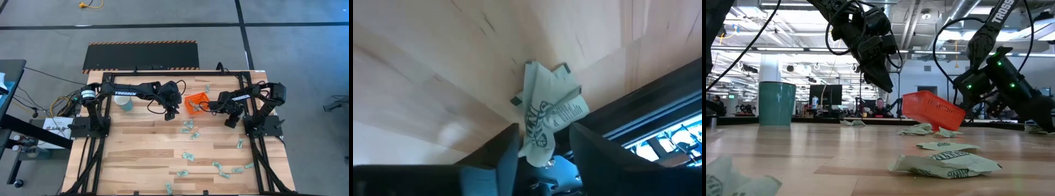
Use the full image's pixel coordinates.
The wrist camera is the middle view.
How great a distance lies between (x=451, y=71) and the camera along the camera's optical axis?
73 millimetres

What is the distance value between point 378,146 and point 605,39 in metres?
0.13

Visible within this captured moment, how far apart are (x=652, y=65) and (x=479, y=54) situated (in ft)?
0.35

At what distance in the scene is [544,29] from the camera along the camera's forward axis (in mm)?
70

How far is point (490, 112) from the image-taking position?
0.10 m

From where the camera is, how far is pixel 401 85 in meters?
0.07

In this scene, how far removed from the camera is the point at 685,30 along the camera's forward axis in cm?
9.6

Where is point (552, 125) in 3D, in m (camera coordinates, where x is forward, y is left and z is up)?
(0.122, -0.016, -0.018)

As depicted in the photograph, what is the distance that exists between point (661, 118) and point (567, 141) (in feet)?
0.32

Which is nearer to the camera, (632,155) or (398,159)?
(632,155)

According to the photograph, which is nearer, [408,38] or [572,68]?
[408,38]

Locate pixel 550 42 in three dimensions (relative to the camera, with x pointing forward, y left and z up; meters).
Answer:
(0.076, -0.009, 0.024)

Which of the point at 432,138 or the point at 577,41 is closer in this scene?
the point at 577,41

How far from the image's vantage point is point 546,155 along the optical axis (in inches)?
4.32

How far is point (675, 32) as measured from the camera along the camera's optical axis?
9.5 centimetres

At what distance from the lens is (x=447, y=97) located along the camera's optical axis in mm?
82

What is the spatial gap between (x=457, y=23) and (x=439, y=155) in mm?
98
